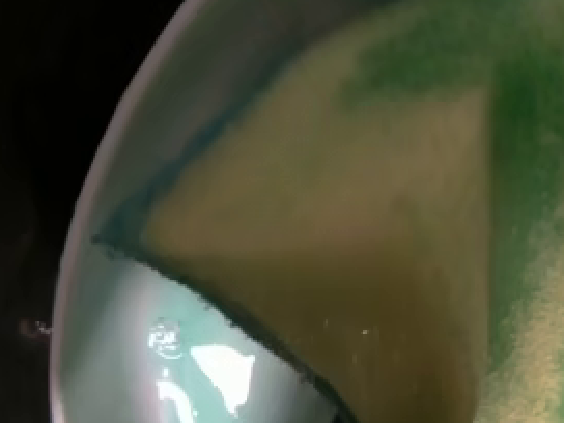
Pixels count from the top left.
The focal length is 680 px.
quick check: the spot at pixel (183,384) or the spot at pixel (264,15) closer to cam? the spot at pixel (264,15)
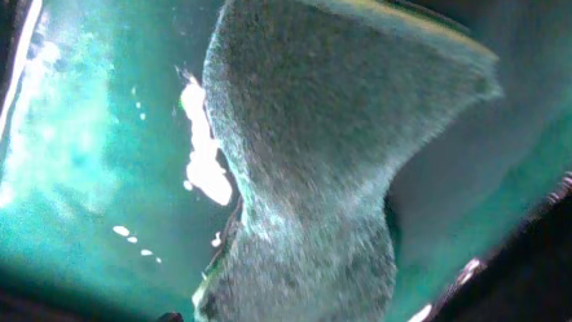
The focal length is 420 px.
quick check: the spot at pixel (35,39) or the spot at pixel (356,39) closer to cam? the spot at pixel (356,39)
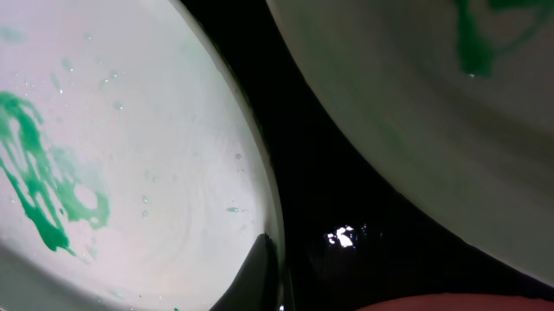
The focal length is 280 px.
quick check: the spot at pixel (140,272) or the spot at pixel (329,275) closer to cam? the spot at pixel (329,275)
